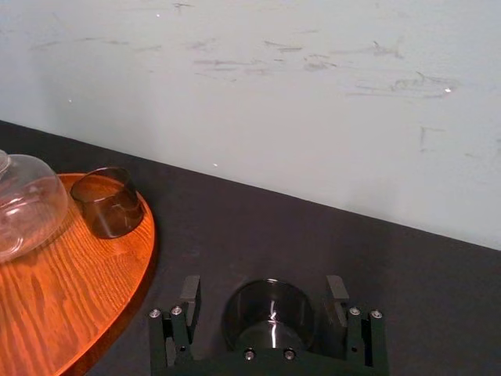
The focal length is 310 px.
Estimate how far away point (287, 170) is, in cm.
40.5
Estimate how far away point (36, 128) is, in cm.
64.4
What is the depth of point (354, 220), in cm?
36.8
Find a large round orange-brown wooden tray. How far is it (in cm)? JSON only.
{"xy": [72, 293], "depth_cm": 30.1}
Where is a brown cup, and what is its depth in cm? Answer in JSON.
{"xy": [108, 215], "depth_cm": 33.9}
